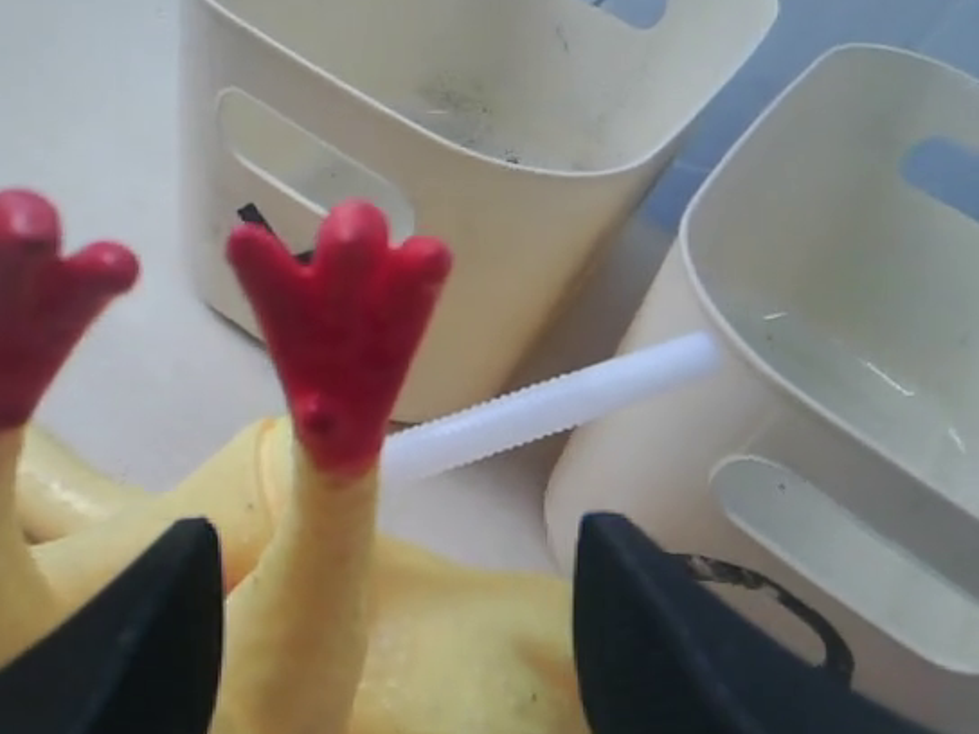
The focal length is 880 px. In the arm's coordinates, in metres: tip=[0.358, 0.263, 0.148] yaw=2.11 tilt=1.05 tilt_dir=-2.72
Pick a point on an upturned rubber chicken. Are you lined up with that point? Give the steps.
Upturned rubber chicken: at (449, 686)
Going straight down, the gripper lands at: (336, 681)
Error right in the image ~ 0.035 m
Error up in the image ~ 0.018 m
Image right, in the arm's axes = (cos(yaw), sin(yaw)) = (cos(2.11), sin(2.11)) = (-0.513, 0.858)
Image up, in the arm's axes = (-sin(yaw), cos(yaw)) = (-0.858, -0.513)
Move = error right * image right + error up * image up = 0.035 * (-0.513, 0.858) + 0.018 * (-0.858, -0.513) = (-0.033, 0.021) m
Goal = tip + move = (0.358, 0.263) + (-0.033, 0.021) = (0.325, 0.284) m
Length of the move = sqrt((-0.033)**2 + 0.021**2) = 0.039 m
Lined up (within 0.02 m)? 0.039 >= 0.02, so no
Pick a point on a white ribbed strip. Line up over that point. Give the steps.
White ribbed strip: at (549, 409)
Going straight down, the gripper lands at: (336, 681)
Error right in the image ~ 0.048 m
Error up in the image ~ 0.069 m
Image right, in the arm's axes = (cos(yaw), sin(yaw)) = (cos(2.11), sin(2.11)) = (-0.513, 0.858)
Image up, in the arm's axes = (-sin(yaw), cos(yaw)) = (-0.858, -0.513)
Move = error right * image right + error up * image up = 0.048 * (-0.513, 0.858) + 0.069 * (-0.858, -0.513) = (-0.084, 0.006) m
Goal = tip + move = (0.358, 0.263) + (-0.084, 0.006) = (0.274, 0.269) m
Length of the move = sqrt((-0.084)**2 + 0.006**2) = 0.084 m
Lined up before moving (within 0.02 m)? 0.084 >= 0.02, so no
